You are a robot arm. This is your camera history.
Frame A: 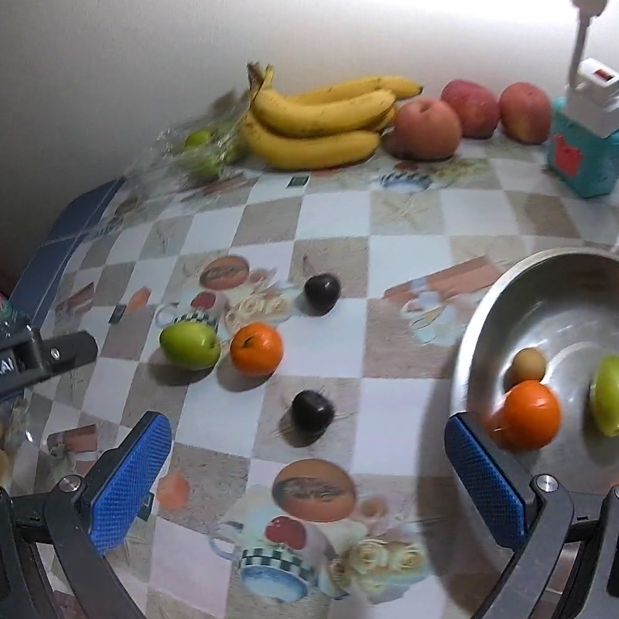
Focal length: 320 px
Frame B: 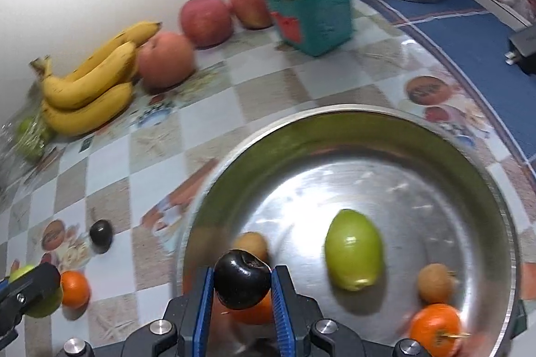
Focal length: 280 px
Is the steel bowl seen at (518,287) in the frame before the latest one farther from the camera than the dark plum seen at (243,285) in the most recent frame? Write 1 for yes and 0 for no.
1
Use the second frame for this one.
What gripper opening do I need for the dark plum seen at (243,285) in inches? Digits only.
1.0
